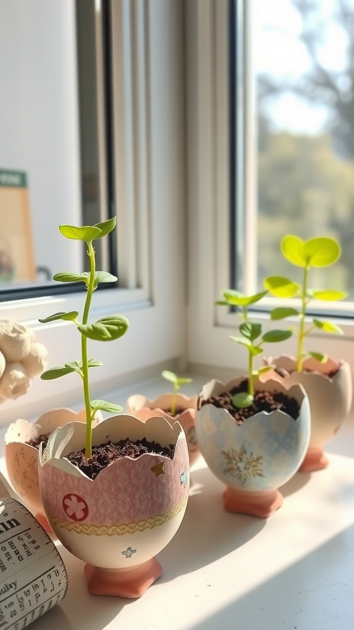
(1) What's the actual width across the small eggshell planter at pixel <117, 502>? Reply in plain English.
Solution: Probably around 4.6 centimetres.
(2) I'm curious how wide the green seedling at pixel <86, 329> is. Reply in plain English.
Solution: It measures about 2.8 centimetres.
(3) Hey, how wide's the gold lace ribbon trim at pixel <118, 528>? Reply in plain English.
Solution: I'd estimate 0.3 centimetres.
(4) how big is the pink clay base at pixel <123, 579> lengthwise
Reply in plain English.
Solution: I'd guess 2.5 centimetres.
(5) What is the longest measurement of the green seedling at pixel <86, 329>? Reply in plain English.
Solution: Best guess, 7.4 centimetres.
(6) Can u tell how long the pale green stem at pixel <85, 352> is
Reply in plain English.
Solution: About 7.1 centimetres.
